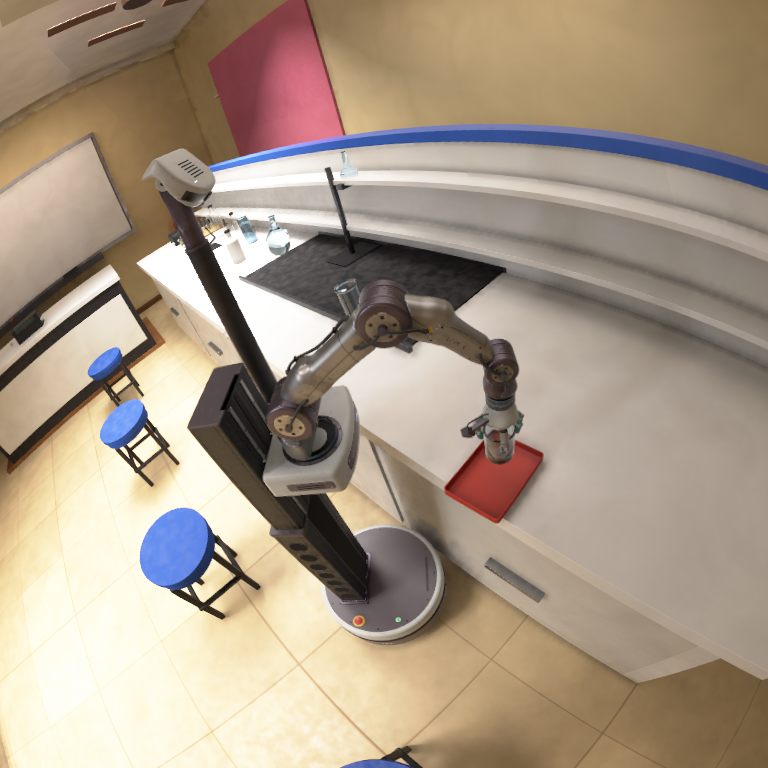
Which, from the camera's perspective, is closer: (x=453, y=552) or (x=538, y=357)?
(x=538, y=357)

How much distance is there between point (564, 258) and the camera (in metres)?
1.262

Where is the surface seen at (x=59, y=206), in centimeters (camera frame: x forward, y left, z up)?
(358.4, 429.4, 234.9)

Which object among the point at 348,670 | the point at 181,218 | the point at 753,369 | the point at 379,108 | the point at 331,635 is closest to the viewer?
the point at 181,218

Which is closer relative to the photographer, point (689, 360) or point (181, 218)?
point (181, 218)

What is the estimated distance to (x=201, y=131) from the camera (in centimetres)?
455.8

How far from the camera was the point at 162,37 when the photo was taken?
312.1 cm

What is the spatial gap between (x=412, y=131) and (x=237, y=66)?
3264mm

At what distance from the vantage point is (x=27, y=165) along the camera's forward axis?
3.025 meters

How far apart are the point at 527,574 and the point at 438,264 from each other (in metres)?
1.366

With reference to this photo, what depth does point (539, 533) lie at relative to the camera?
2.594 ft

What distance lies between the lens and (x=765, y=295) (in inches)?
31.16

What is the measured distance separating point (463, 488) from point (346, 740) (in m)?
1.283

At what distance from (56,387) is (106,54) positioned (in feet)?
13.325

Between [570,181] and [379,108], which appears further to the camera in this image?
[379,108]

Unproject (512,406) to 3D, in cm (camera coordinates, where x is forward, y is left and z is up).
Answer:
(74.5, -25.2, -4.4)

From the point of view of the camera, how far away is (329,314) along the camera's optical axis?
162.4 centimetres

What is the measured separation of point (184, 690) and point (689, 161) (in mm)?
2929

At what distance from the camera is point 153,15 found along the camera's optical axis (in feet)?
7.690

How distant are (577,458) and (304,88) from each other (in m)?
3.522

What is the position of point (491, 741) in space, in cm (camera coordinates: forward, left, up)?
(104.3, -41.8, -139.0)

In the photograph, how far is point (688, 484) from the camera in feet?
2.455

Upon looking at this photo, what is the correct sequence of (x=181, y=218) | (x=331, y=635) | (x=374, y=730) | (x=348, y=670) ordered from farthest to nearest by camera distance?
1. (x=331, y=635)
2. (x=348, y=670)
3. (x=374, y=730)
4. (x=181, y=218)
